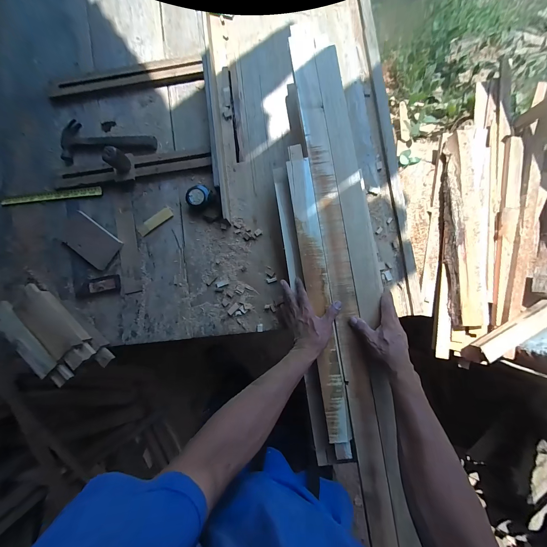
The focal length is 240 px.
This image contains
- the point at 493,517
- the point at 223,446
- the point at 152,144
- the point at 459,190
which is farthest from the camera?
the point at 493,517

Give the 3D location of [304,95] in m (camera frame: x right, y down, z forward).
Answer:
(0.072, -0.411, 0.564)

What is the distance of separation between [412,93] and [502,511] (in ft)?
6.538

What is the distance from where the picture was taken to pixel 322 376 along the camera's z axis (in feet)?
1.712

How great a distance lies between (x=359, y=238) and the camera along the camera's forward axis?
53.1 centimetres

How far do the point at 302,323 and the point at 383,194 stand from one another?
1.381 feet

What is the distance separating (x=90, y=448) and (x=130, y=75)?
1744 mm

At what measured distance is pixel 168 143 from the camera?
0.692m

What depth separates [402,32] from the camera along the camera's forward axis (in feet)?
4.012

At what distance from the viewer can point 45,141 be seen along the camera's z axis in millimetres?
722

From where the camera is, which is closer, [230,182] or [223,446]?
[223,446]

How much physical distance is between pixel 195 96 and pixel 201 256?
1.551 feet

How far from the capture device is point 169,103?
0.710 metres

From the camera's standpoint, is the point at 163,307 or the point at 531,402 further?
the point at 531,402

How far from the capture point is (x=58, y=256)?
686mm

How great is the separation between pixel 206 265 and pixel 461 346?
2.698 feet

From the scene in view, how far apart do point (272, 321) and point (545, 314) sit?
32.23 inches

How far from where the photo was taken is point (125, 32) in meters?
0.737

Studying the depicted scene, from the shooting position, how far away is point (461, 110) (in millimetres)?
968

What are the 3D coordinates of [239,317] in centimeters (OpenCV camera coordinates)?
(-8.8, 11.3, 63.3)

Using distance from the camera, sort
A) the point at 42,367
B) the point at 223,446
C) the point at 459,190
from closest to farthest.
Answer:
the point at 223,446, the point at 42,367, the point at 459,190

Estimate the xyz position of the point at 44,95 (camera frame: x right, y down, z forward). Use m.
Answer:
(-0.685, -0.533, 0.732)

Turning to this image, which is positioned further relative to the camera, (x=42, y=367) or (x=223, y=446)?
(x=42, y=367)
